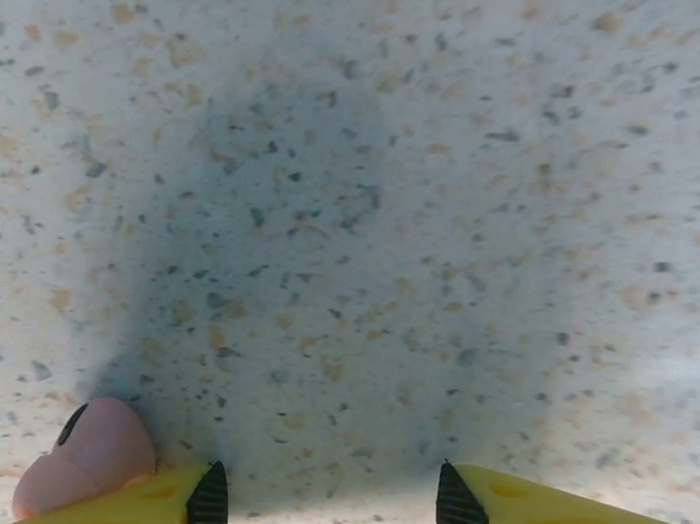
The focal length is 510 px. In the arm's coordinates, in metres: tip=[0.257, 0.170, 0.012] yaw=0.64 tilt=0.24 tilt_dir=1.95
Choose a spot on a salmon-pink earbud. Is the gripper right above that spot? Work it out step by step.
Salmon-pink earbud: at (85, 454)
Going straight down, the gripper lands at: (329, 479)
Gap right in the picture ≈ -0.040 m
Gap up in the picture ≈ 0.013 m
Picture right, in the arm's axes = (cos(yaw), sin(yaw)) = (cos(0.64), sin(0.64)) = (0.802, 0.597)
Picture up, in the arm's axes = (-sin(yaw), cos(yaw)) = (-0.597, 0.802)
Move = gap right * picture right + gap up * picture up = -0.040 * (0.802, 0.597) + 0.013 * (-0.597, 0.802) = (-0.040, -0.013) m
Target = tip + move = (0.257, 0.170) + (-0.040, -0.013) = (0.217, 0.157) m
Distance to move = sqrt((-0.040)^2 + (-0.013)^2) = 0.042 m
Lined up (within 0.02 m)? 0.042 >= 0.02, so no
